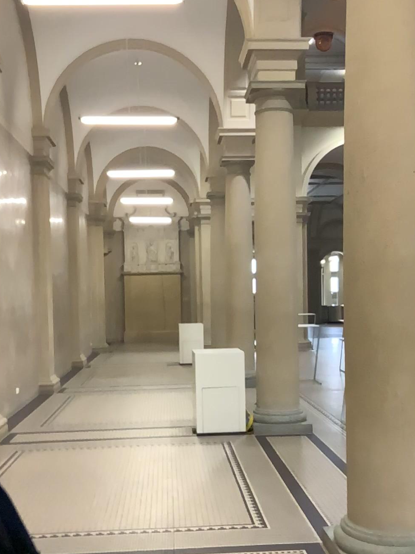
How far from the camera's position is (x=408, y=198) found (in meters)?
4.01

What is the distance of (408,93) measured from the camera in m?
4.05

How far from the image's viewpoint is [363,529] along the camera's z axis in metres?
4.03

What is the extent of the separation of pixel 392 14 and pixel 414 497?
285 centimetres

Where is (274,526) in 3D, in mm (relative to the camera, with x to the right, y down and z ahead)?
(470, 1744, 4686)

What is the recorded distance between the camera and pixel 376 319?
159 inches

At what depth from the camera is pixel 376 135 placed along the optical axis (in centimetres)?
405

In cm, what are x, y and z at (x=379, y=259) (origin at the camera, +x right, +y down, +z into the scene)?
(102, -10, 405)

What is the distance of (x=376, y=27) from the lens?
4041mm

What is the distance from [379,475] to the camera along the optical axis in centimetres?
401

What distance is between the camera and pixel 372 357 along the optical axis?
405 centimetres

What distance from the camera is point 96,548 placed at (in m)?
4.39

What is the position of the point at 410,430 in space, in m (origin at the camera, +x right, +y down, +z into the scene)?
(1.20, 0.91, 3.98)
